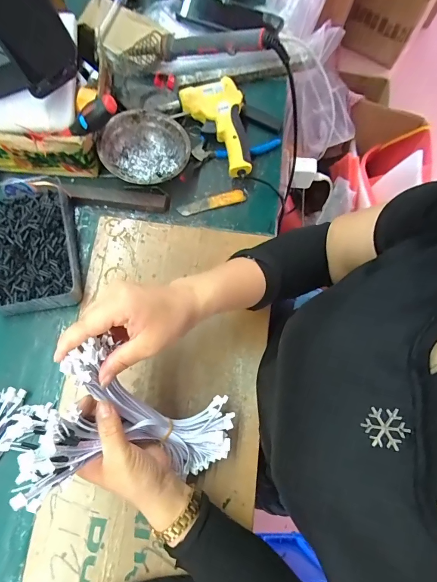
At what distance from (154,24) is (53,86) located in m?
0.259

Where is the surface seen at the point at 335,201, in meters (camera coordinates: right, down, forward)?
(0.295, -0.217, 0.921)

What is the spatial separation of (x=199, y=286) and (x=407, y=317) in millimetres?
186

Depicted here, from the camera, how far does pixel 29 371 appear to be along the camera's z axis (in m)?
0.415

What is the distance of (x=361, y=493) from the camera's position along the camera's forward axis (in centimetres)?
19.9

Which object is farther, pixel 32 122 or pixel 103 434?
pixel 32 122

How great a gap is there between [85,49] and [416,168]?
0.702m

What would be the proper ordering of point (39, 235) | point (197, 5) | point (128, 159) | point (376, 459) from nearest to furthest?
1. point (376, 459)
2. point (39, 235)
3. point (128, 159)
4. point (197, 5)

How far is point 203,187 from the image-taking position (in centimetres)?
54.0

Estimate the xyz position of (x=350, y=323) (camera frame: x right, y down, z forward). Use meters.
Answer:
(0.095, 0.027, 0.244)

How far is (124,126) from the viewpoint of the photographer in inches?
21.06

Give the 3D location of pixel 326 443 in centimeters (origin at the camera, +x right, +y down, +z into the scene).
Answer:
(7.7, 11.2, 22.8)

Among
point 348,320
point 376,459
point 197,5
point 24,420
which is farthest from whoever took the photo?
point 197,5

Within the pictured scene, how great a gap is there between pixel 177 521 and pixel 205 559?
0.047 meters

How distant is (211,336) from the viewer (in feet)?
1.462

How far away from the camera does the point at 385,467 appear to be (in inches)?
7.82

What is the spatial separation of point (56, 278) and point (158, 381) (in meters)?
0.198

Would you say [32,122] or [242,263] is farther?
[32,122]

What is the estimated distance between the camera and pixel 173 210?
51.8 centimetres

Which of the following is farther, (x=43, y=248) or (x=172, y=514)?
(x=43, y=248)

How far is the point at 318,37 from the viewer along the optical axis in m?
0.631

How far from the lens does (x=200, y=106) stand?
55.1 cm

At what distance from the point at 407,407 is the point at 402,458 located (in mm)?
31
